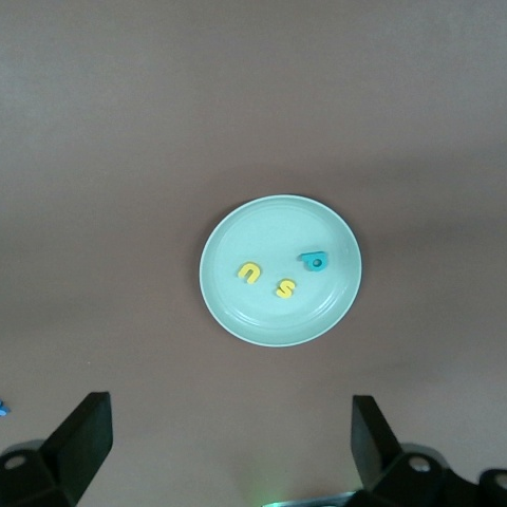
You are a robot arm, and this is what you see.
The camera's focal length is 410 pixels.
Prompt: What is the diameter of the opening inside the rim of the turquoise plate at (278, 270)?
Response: 0.188 meters

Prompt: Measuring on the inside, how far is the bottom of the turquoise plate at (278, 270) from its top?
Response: 0.021 meters

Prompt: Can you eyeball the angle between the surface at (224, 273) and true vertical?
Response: 80 degrees

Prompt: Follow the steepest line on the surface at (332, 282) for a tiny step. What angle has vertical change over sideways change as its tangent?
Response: 18 degrees

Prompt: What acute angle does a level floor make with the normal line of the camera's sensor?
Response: 71 degrees

